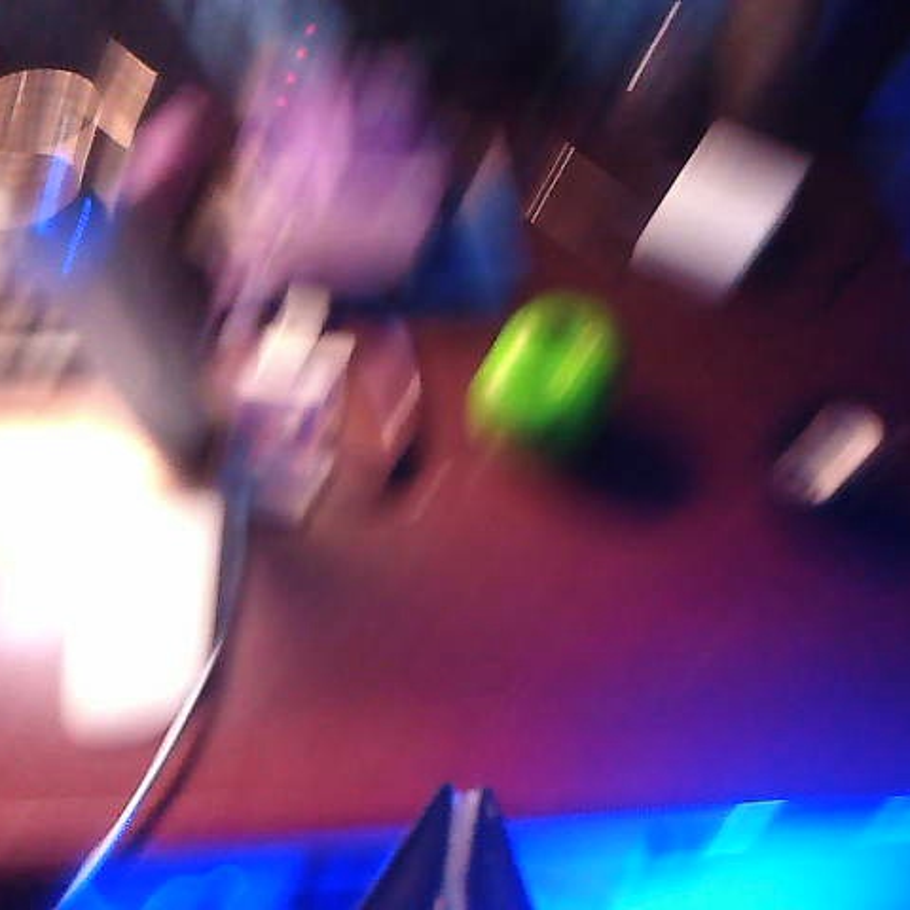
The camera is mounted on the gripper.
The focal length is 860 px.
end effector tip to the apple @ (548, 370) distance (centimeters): 39.1
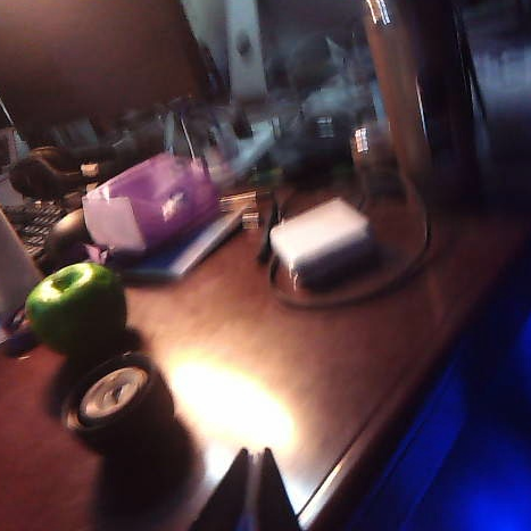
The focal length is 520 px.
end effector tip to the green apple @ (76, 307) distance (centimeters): 37.4
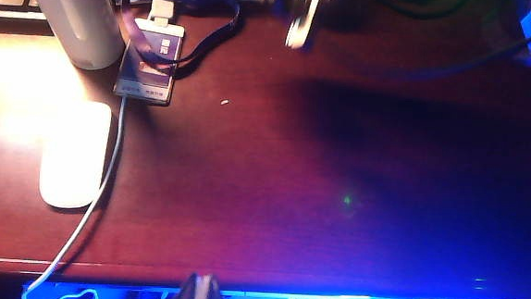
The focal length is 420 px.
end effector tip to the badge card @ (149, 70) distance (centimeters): 40.0
